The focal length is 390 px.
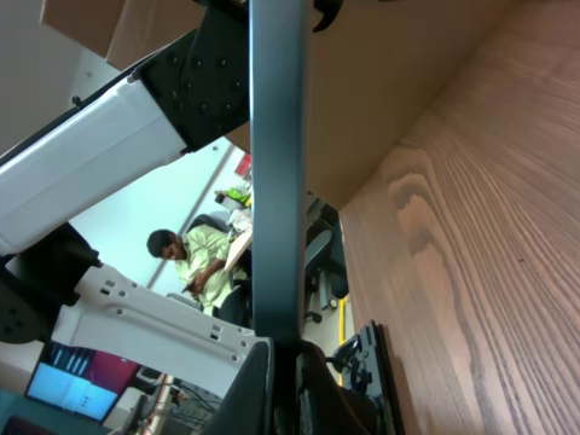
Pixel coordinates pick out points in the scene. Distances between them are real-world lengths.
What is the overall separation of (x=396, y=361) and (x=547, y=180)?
0.27 meters

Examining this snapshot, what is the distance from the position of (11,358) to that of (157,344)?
3.63 metres

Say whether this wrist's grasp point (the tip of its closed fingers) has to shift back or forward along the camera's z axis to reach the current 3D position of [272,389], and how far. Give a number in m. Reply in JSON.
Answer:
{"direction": "back", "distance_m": 0.024}

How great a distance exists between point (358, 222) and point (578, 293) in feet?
1.56

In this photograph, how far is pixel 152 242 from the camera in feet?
8.70

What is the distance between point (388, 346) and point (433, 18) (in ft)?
1.82

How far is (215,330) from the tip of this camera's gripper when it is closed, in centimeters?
29.1

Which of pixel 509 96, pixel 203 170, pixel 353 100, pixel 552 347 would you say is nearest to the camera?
pixel 552 347

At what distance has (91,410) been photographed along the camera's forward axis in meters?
1.54

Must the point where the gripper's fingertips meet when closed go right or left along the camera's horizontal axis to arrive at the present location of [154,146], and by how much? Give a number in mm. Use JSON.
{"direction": "left", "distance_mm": 86}

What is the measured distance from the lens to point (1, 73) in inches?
85.70

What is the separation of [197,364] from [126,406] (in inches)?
60.89

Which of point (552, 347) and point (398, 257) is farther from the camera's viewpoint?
point (398, 257)

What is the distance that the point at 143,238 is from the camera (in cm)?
268.3

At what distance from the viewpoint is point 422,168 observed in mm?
667

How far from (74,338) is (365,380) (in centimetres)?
32.3

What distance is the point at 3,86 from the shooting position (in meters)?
2.21

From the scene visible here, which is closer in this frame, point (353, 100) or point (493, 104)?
point (493, 104)

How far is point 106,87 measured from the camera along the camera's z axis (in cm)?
24.6

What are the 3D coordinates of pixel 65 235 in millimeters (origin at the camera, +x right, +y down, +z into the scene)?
(-200, 16, 347)

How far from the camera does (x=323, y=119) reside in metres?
0.78

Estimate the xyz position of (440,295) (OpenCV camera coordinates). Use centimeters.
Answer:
(18.2, 9.4, 47.5)

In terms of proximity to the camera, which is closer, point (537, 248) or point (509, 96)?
point (537, 248)

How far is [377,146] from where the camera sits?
2.683 feet

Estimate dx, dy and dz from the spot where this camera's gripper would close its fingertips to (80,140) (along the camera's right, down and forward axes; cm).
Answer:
(-13.3, -8.4, 15.4)

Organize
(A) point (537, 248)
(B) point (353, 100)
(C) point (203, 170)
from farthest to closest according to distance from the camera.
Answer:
(C) point (203, 170) → (B) point (353, 100) → (A) point (537, 248)

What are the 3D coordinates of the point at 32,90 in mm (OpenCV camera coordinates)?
(-1485, -734, 2222)
